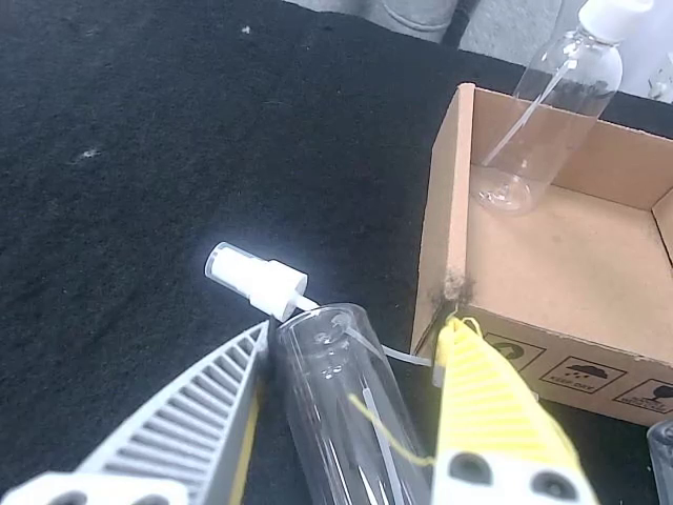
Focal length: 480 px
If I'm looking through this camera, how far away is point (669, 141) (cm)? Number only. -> 27.6
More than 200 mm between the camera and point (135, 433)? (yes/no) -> no
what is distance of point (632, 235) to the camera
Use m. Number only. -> 0.294
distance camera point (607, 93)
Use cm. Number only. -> 23.2
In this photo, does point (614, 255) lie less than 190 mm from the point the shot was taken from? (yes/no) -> no
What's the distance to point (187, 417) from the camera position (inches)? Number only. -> 3.6
